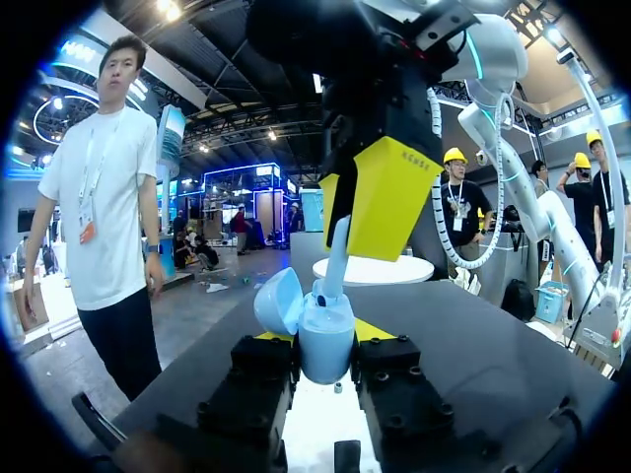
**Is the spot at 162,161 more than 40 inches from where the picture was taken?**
yes

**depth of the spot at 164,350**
roughly 41.3 inches

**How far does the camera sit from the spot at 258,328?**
roughly 15.1 inches

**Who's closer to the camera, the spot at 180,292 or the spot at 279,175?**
the spot at 180,292

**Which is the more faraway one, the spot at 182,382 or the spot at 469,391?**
the spot at 182,382

